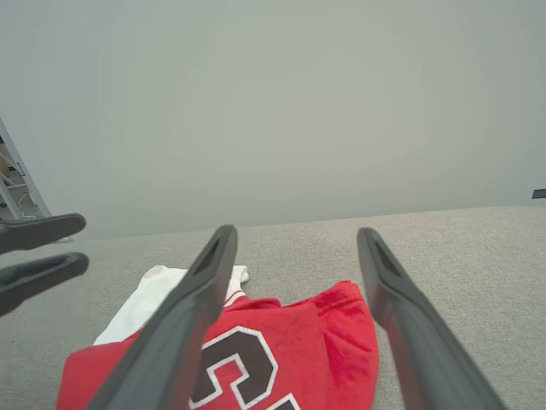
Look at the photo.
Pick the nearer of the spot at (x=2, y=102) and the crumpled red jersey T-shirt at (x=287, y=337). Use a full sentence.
Weighing the spot at (x=2, y=102) against the crumpled red jersey T-shirt at (x=287, y=337) for camera distance, the nearer is the crumpled red jersey T-shirt at (x=287, y=337).
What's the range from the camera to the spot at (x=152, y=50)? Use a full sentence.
In this image, the depth of the spot at (x=152, y=50) is roughly 56.8 centimeters.
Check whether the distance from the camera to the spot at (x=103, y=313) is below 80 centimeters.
Yes.
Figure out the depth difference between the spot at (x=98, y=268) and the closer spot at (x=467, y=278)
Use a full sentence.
Compared with the spot at (x=467, y=278), the spot at (x=98, y=268) is farther from the lens by 12.2 centimeters.
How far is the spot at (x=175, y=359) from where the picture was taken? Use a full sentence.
The distance between the lens and the spot at (x=175, y=359) is 6.4 centimeters.
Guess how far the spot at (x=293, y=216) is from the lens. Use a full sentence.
The spot at (x=293, y=216) sits 68.5 centimeters from the camera.
